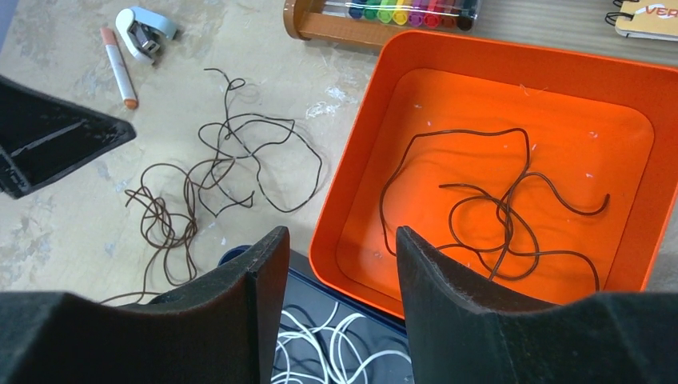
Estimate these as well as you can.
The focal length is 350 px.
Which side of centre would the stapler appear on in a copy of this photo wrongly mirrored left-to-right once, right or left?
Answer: right
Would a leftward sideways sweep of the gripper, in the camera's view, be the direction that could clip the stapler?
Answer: yes
